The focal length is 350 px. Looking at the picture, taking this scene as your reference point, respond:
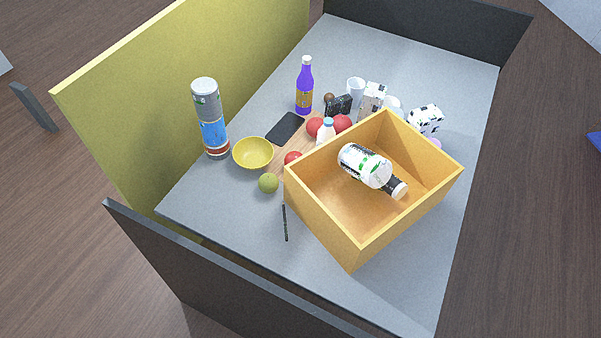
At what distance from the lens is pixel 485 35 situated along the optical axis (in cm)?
146.1

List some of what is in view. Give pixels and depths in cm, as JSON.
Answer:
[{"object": "cup", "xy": [355, 92], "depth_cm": 125.2}, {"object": "bowl", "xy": [253, 153], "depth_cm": 117.9}, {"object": "box", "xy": [339, 106], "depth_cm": 124.9}, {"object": "jar", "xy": [365, 165], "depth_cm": 95.4}]

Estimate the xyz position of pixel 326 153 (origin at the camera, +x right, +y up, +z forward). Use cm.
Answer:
(7.8, 4.6, 103.7)

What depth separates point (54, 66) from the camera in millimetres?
2374

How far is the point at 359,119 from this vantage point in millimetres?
1185

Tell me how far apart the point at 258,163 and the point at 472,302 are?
1168 mm

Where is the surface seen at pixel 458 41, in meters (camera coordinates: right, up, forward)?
(0.686, 0.555, 1.528)

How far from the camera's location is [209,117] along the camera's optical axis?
99.7cm

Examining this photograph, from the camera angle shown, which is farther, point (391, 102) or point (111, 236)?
point (111, 236)

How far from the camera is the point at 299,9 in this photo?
1661 mm

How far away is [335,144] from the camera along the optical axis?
103.2 centimetres

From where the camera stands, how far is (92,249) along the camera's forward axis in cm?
163.1

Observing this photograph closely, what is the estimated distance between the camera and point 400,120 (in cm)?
107.0

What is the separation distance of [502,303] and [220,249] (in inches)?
51.33

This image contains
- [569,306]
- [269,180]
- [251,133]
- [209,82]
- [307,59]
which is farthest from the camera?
[569,306]

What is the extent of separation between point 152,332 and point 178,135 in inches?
33.47

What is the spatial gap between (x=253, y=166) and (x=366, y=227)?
40.5cm

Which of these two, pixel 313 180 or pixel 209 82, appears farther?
pixel 313 180
